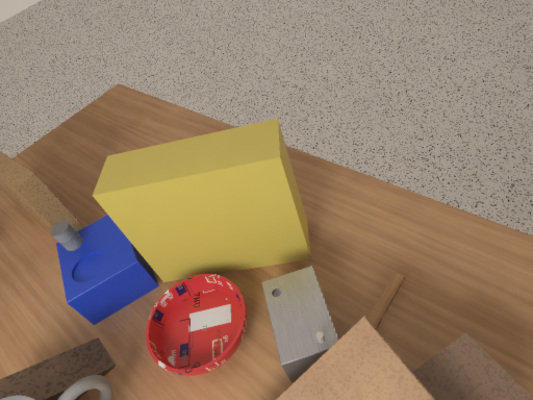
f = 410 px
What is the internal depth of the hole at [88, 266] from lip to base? 0.3 cm
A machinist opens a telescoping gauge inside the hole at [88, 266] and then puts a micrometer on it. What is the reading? 3.5 cm
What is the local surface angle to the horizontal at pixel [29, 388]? 30 deg
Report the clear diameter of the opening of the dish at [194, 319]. 8.9 cm
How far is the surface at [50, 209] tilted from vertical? 0 deg
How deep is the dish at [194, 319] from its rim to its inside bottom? 1.8 cm
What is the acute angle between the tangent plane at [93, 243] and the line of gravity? 90 deg
